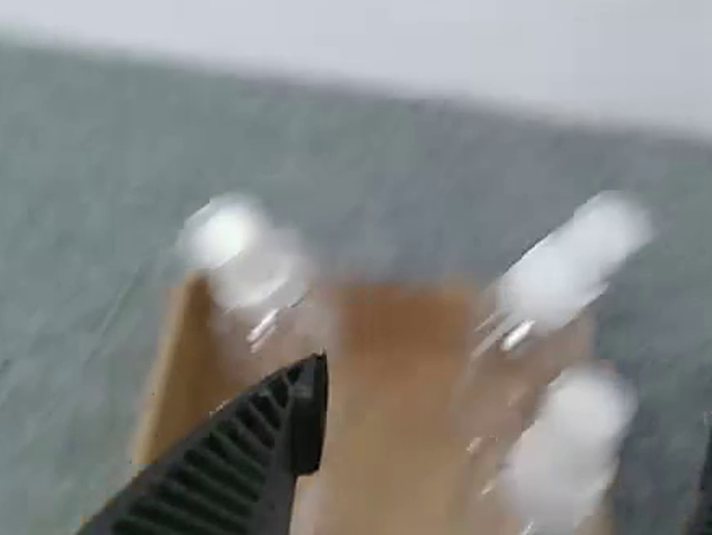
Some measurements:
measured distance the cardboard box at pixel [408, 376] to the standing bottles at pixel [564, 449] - 13.6 centimetres.
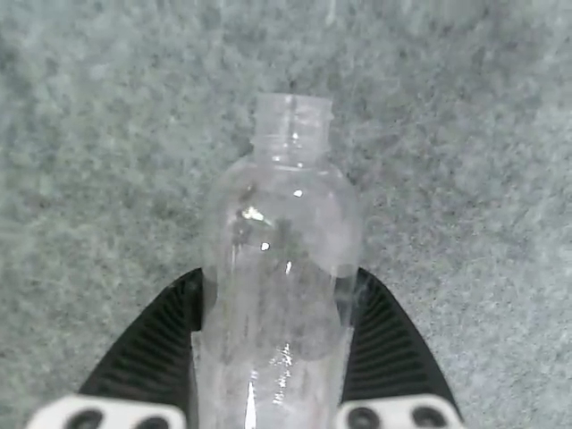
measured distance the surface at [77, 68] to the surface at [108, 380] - 7.5 centimetres.
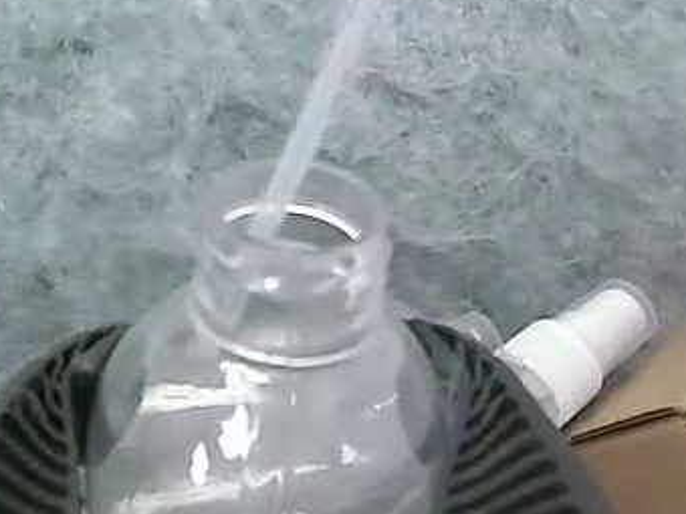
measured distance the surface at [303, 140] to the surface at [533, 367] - 8.0 centimetres.
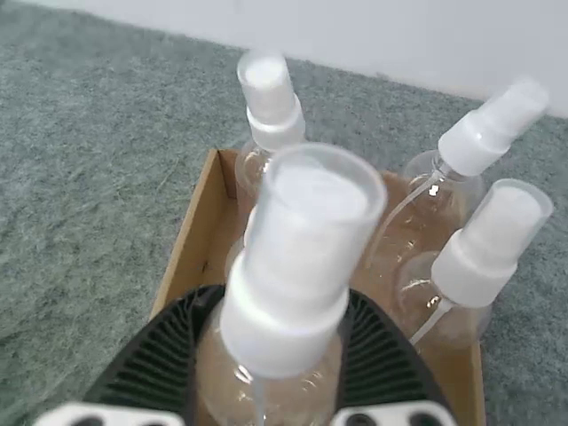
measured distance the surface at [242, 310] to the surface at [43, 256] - 21.3 centimetres.
